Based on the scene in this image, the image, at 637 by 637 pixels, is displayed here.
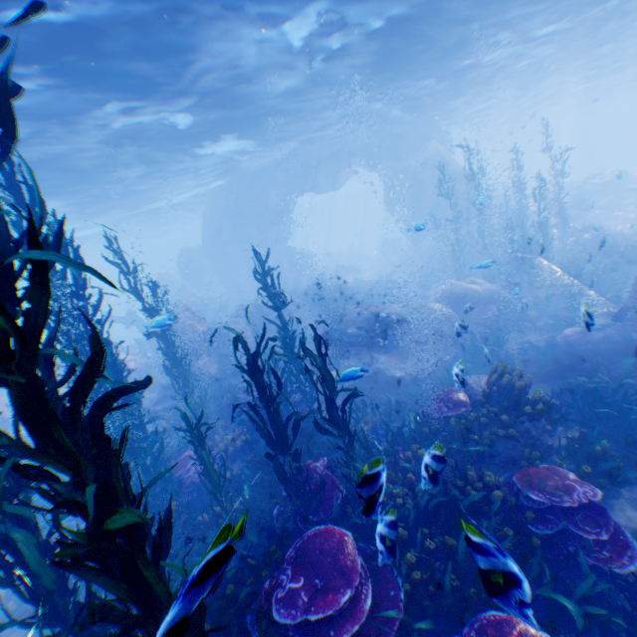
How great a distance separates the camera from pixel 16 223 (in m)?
5.64

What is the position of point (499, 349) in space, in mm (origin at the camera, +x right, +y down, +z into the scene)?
(6447, 1119, 11367)

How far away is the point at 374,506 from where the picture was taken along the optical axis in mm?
2307

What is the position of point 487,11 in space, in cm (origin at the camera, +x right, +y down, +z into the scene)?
(706, -1286, 1334)

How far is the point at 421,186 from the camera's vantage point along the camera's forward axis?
27766 mm

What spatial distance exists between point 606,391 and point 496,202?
90.6ft

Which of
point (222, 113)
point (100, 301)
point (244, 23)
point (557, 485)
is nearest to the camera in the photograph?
point (557, 485)

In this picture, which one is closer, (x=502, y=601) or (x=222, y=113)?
(x=502, y=601)

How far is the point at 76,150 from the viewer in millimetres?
14992

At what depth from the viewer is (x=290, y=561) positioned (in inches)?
170

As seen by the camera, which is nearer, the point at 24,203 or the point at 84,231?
the point at 24,203

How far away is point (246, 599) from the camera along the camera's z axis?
15.5ft

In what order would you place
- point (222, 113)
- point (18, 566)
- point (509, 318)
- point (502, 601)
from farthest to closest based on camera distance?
point (222, 113) → point (509, 318) → point (18, 566) → point (502, 601)

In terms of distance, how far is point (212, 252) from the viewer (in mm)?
32531

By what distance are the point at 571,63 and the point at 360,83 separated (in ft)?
65.4

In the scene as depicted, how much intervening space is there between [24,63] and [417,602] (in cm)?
1533

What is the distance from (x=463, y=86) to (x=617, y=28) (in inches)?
354

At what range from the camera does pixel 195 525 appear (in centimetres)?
736

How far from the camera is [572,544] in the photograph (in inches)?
189

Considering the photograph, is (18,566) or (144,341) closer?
(18,566)

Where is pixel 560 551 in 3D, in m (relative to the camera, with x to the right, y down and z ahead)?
(3.65, 3.52, 4.80)

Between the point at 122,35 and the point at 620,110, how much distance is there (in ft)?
343

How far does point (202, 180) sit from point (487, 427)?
27779 millimetres
